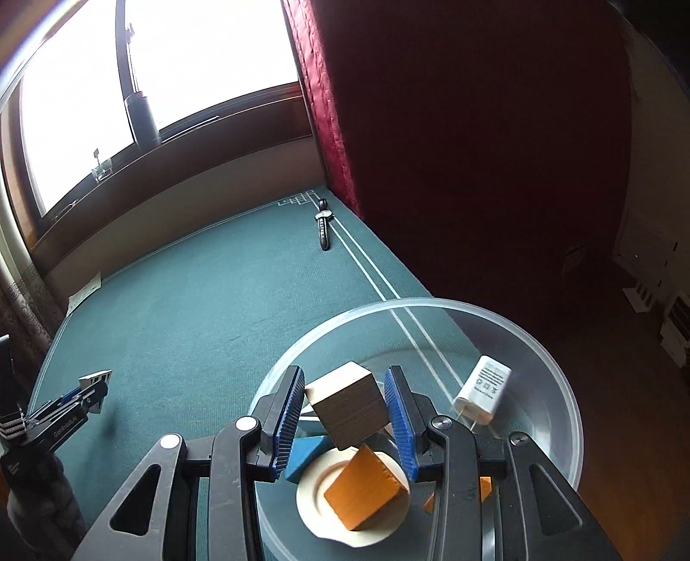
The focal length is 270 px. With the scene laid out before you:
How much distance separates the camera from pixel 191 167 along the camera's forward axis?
0.49 metres

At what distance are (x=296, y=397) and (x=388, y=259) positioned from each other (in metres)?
0.24

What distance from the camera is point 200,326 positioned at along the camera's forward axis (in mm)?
285

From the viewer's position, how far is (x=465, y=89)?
12.70 inches

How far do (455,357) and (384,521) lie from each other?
0.14 metres

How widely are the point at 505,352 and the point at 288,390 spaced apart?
17.0 centimetres

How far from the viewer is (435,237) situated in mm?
488

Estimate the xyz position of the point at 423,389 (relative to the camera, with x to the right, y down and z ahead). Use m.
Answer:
(0.059, 0.066, 0.190)

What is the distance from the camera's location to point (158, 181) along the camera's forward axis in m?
0.47

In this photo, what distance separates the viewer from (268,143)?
20.54 inches

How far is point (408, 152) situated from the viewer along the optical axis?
14.89 inches

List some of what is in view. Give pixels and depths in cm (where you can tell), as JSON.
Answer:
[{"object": "black wristwatch", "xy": [322, 222], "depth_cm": 38.8}, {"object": "orange block", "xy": [367, 492], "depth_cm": 10.2}, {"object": "white charger", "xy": [483, 391], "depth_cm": 15.5}, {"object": "clear plastic bowl", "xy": [555, 388]}, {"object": "blue block", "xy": [304, 453], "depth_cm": 13.9}, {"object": "tilted plain wooden cube", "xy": [348, 405], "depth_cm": 10.7}]

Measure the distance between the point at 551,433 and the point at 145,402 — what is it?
367 millimetres

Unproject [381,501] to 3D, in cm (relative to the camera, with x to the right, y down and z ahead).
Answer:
(1.5, 8.9, 9.5)

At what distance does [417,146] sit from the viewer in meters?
0.37

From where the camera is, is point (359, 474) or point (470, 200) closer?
point (359, 474)

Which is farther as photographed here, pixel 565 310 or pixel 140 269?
pixel 565 310
